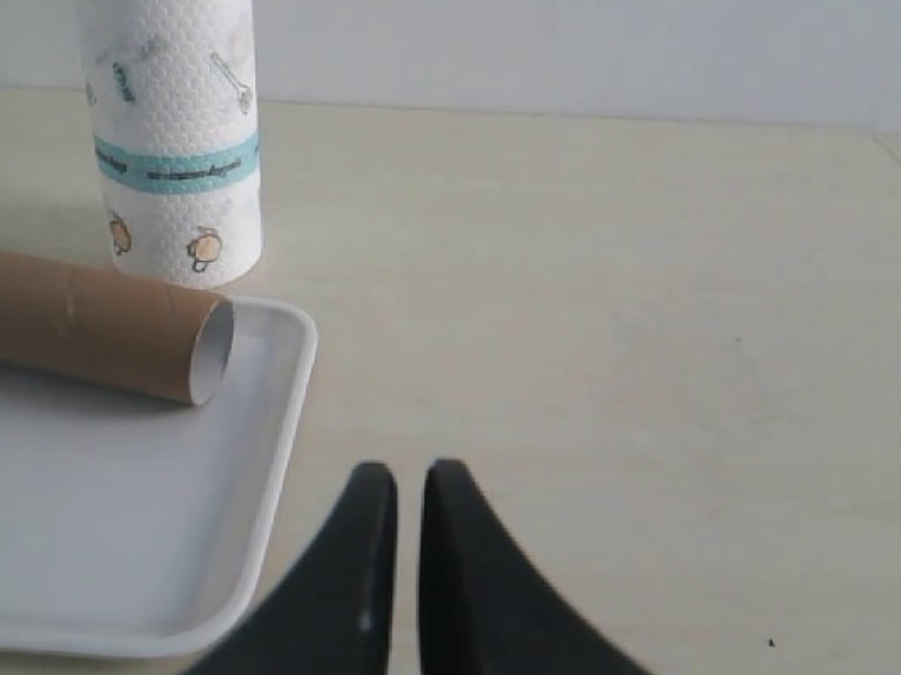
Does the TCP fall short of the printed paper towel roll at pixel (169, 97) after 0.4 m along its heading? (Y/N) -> N
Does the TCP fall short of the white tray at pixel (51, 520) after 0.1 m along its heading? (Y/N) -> Y
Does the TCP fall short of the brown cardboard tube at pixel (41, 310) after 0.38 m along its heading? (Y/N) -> N
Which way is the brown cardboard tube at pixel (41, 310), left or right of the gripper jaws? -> For the brown cardboard tube at pixel (41, 310), it's left.
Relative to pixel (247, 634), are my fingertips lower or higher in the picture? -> In the picture, the fingertips appear higher than pixel (247, 634).
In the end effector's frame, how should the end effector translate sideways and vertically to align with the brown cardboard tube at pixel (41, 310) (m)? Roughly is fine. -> The in-plane displacement from the gripper axis to the brown cardboard tube at pixel (41, 310) amounts to 0.16 m to the left and 0.06 m down.
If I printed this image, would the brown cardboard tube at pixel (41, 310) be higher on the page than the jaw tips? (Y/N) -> Y.
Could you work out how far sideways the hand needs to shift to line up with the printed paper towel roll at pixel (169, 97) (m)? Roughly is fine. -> I'd say 0.11 m to the left.
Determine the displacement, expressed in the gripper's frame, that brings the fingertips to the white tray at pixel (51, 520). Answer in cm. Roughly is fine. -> Using the gripper's own axes, the move from the fingertips to the white tray at pixel (51, 520) is 14 cm to the left, 12 cm down and 17 cm forward.
